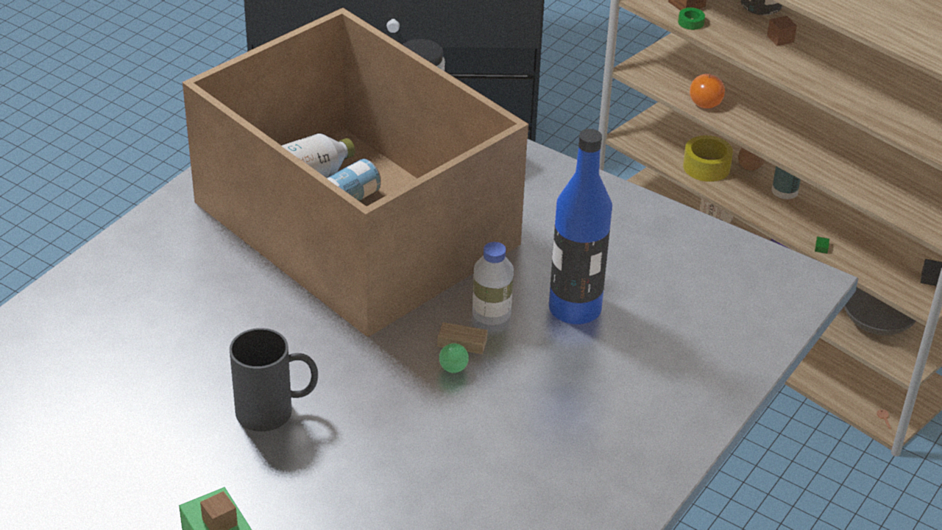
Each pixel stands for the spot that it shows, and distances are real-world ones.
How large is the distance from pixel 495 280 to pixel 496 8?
1.49 m

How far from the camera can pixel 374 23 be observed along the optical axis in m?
3.70

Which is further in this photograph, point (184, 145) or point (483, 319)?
point (184, 145)

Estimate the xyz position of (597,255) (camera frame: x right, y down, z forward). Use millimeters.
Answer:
(173, -13, 2303)

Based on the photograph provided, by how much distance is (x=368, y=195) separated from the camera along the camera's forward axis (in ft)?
8.41

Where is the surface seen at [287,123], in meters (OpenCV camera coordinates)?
(-0.283, -0.218, 2.602)

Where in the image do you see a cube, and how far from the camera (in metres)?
(218, 512), 1.947 metres

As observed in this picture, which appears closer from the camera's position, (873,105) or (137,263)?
(137,263)

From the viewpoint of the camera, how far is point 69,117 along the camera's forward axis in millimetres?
4276

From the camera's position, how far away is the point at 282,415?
7.226 ft

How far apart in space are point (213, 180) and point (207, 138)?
0.08m

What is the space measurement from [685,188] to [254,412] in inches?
62.66

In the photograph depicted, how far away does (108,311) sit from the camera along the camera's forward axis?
237.2 centimetres

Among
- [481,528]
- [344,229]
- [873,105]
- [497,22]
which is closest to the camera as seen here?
[481,528]

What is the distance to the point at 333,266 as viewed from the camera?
2328 mm

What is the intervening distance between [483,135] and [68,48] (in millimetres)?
2376

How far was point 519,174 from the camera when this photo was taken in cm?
240.9

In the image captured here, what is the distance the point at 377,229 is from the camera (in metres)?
2.24
